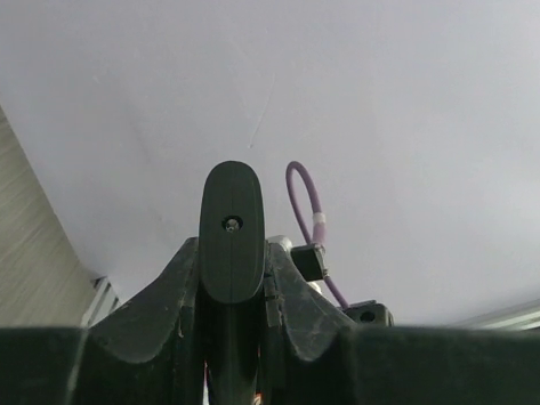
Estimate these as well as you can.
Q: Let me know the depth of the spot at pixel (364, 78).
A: In this image, the depth of the spot at pixel (364, 78) is roughly 28.1 inches.
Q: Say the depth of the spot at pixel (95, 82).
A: Looking through the camera, the spot at pixel (95, 82) is about 26.9 inches away.
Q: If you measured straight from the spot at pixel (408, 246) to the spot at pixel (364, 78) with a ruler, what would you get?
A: A straight line from the spot at pixel (408, 246) to the spot at pixel (364, 78) would be 11.3 inches long.
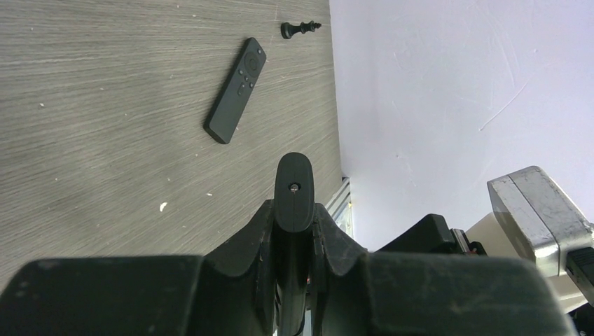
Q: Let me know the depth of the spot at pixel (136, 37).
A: In this image, the depth of the spot at pixel (136, 37) is roughly 10.6 inches.
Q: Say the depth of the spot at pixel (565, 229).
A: Looking through the camera, the spot at pixel (565, 229) is about 4.9 inches away.
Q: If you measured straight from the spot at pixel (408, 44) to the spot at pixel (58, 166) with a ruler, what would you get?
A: A straight line from the spot at pixel (408, 44) to the spot at pixel (58, 166) would be 25.0 inches long.
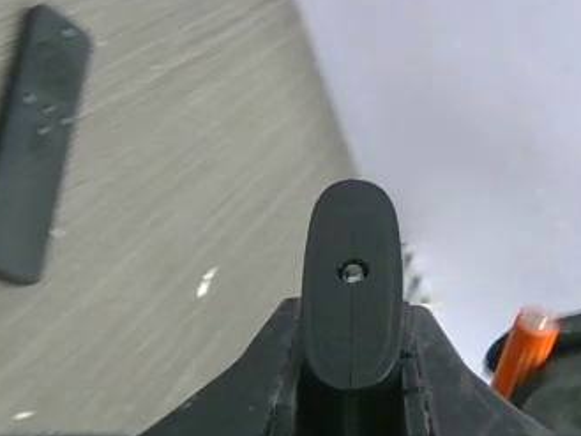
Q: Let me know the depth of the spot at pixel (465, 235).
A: In this image, the depth of the spot at pixel (465, 235) is roughly 31.1 inches.
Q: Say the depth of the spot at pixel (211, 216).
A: Looking through the camera, the spot at pixel (211, 216) is about 21.3 inches away.
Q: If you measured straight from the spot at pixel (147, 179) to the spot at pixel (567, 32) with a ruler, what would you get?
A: A straight line from the spot at pixel (147, 179) to the spot at pixel (567, 32) would be 15.9 inches long.
